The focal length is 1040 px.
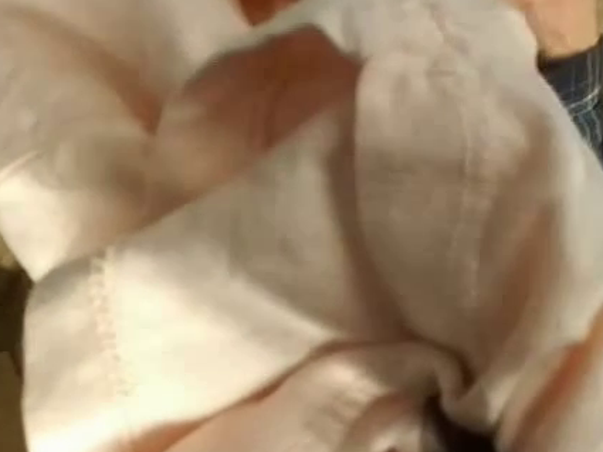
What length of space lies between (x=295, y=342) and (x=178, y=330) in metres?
0.020

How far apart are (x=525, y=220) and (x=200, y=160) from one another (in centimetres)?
6.0

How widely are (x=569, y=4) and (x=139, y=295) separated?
83.7 cm

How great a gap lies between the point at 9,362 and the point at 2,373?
0.79 inches

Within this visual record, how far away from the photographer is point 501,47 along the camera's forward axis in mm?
168

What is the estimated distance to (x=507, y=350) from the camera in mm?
148

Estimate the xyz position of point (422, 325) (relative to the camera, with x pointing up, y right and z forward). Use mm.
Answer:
(-16, 19, 161)

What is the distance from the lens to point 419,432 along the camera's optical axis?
157 millimetres

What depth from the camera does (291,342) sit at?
0.547 feet

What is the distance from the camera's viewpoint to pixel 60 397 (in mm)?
174

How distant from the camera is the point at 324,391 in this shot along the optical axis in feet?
0.527

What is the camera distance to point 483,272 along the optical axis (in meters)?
0.157

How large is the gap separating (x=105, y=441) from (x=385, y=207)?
0.200ft

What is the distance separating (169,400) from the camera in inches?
6.70

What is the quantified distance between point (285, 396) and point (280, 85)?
0.055 m

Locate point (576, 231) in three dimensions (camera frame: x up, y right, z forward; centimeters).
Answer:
(-0.1, 3.9, 15.0)

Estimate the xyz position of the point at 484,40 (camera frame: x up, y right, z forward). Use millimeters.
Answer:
(29, 29, 169)

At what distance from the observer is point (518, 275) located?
0.504 ft
